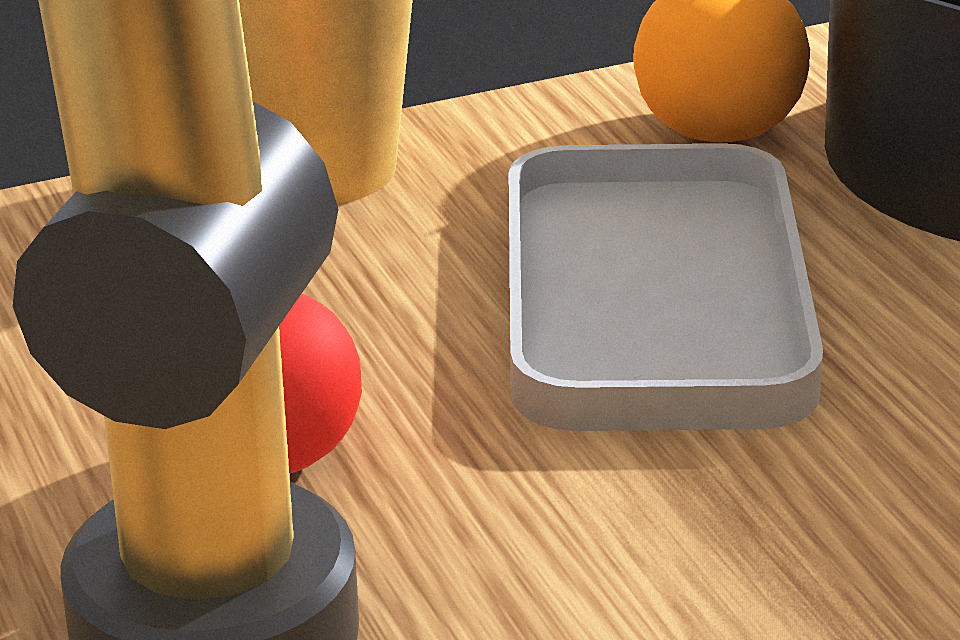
Operator: how far is it the tray seen at (658, 290) to point (910, 243)
Use inches.
Robot: Somewhere around 4.1 in.
Operator: Give me the depth of point (817, 46). Use inches.
Robot: 42.5 in or so.
Operator: Measure how far point (817, 46) and point (863, 627) are from each other. Use inches.
Robot: About 16.0 in, straight-line.
Operator: What is the true 3D distance from point (224, 335) to point (461, 27) (inches)?
Robot: It comes to 104.0 in.
